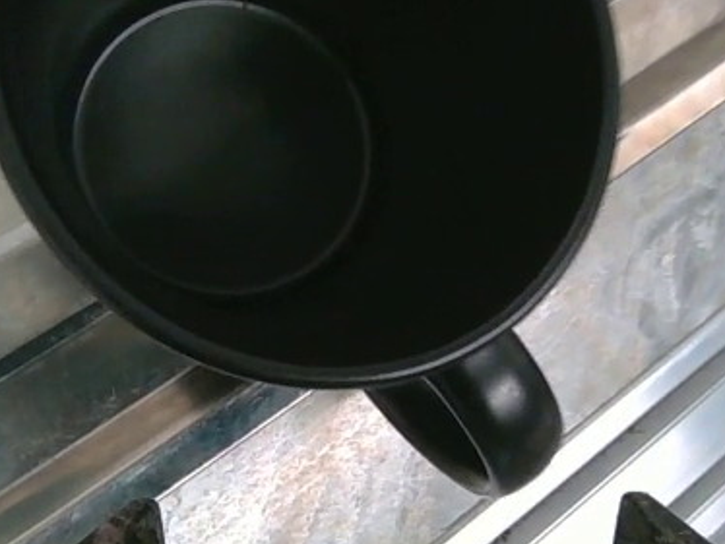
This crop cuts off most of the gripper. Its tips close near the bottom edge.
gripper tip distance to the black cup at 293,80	0.112 m
